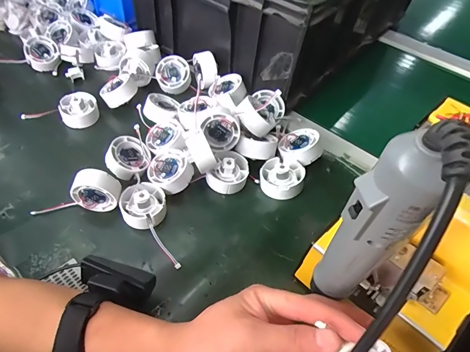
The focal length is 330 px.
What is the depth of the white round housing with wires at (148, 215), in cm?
38.7
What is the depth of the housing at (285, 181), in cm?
42.3
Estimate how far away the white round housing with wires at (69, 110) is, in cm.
50.2
